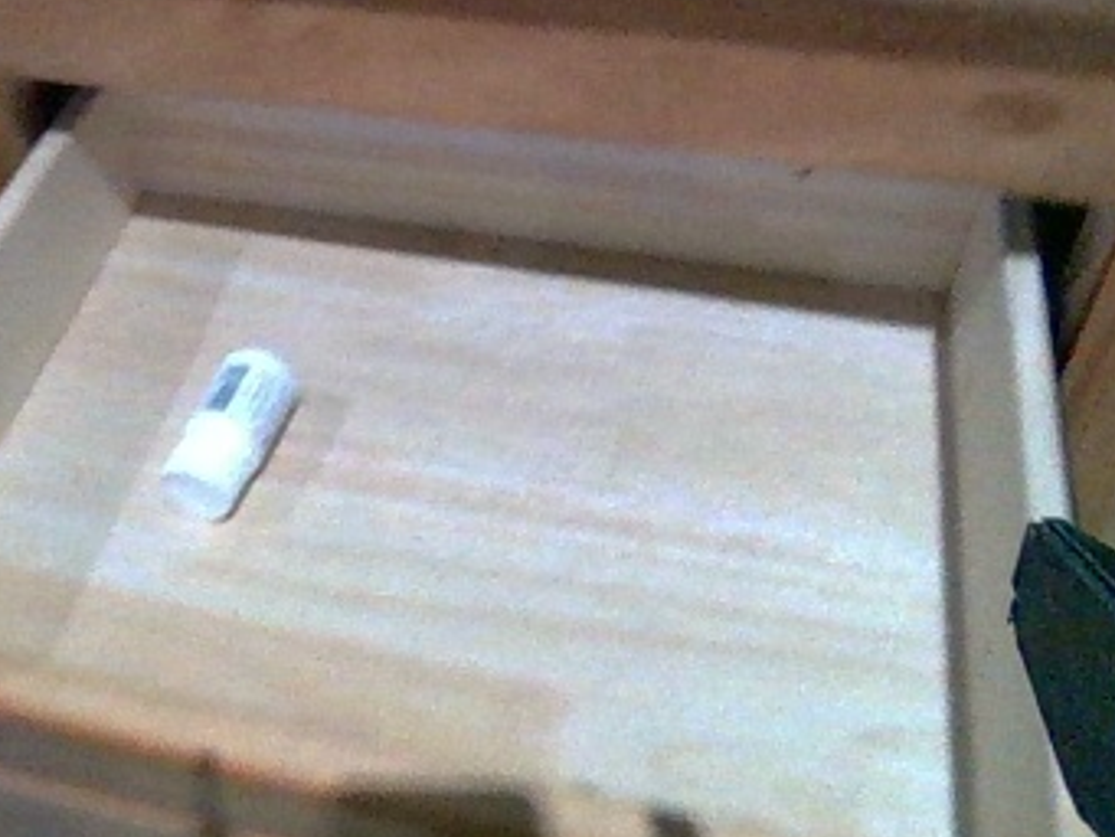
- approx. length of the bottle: 6.2 centimetres.
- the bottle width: 2.9 centimetres.
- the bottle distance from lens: 44.5 centimetres.
